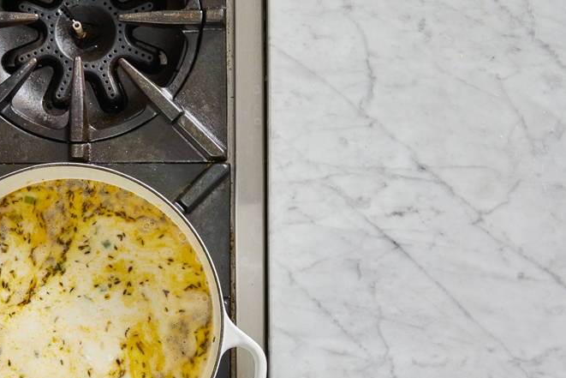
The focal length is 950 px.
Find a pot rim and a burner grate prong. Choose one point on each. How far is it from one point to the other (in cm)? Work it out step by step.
Pot rim: pixel (218, 303), depth ≈ 80.8 cm
Burner grate prong: pixel (176, 114), depth ≈ 87.3 cm
Offset in the image plane ≈ 17.4 cm
Depth offset = 87.3 - 80.8 = 6.5 cm
Total distance = sqrt(offset in the image plane^2 + depth offset^2) = sqrt(17.4^2 + 6.5^2) = 18.6 cm
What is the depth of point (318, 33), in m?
0.898
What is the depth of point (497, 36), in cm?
89.8
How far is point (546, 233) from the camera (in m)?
0.900
